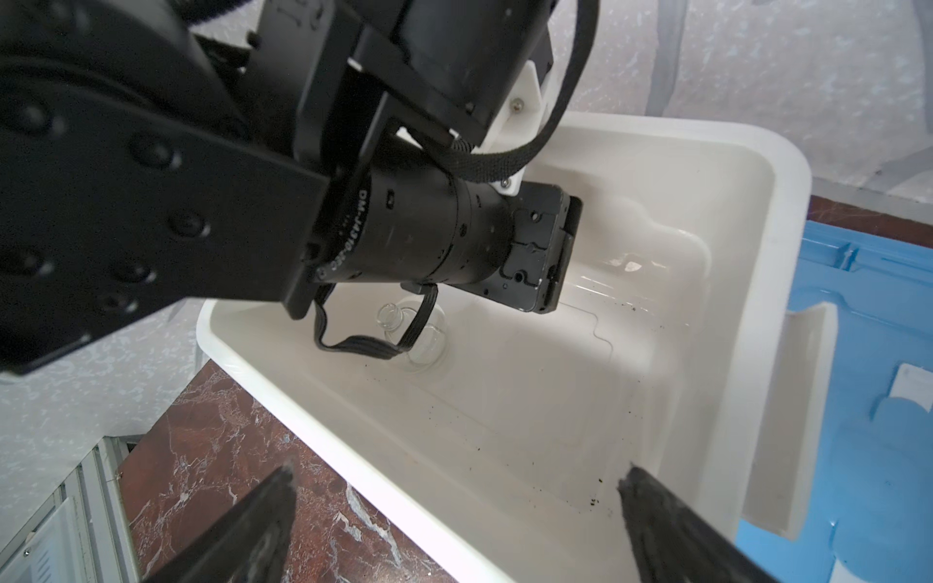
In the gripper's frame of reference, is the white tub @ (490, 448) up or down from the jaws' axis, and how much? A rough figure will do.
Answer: 7in down.
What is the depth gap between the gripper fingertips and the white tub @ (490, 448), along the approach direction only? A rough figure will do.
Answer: 6in.
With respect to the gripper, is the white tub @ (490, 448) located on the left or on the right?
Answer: Right.
